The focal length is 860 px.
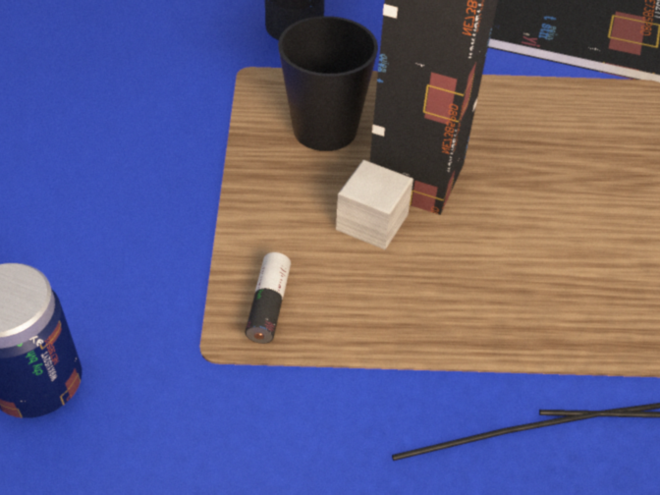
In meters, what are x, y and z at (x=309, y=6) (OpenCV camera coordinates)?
(-0.020, -0.234, 0.834)

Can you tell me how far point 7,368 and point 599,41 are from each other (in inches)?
25.17

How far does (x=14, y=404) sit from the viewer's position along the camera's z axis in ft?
1.83

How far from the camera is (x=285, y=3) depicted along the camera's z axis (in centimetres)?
82.8

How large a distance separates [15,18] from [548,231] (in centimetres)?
57.4

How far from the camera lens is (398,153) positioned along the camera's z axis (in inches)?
26.71

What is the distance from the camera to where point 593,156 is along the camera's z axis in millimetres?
762

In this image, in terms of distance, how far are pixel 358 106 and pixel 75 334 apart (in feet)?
0.97

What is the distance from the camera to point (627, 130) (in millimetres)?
787

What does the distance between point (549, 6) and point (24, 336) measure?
0.64 m

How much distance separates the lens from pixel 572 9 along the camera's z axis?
35.28 inches

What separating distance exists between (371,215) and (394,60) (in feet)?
0.39

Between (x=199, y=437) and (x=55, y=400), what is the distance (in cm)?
9.9

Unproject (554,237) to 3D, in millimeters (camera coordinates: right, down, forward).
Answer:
(182, -8, 698)

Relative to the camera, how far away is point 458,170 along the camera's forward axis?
0.72 metres

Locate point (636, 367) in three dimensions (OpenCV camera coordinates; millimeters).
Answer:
(220, 86, 617)

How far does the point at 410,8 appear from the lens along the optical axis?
580 millimetres

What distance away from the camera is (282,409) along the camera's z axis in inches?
23.16
